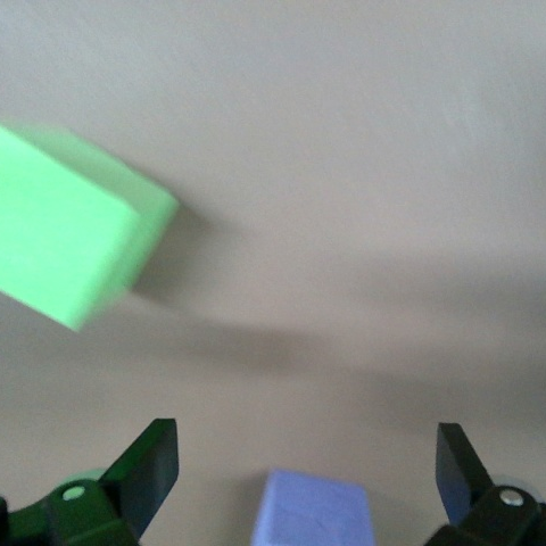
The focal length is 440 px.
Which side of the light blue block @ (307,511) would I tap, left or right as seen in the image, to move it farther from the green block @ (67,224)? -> left
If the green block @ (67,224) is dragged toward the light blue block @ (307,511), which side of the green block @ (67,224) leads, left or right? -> right
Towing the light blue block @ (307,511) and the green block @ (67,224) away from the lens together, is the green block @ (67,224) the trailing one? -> yes
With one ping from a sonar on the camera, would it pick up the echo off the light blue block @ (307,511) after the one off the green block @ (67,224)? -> yes
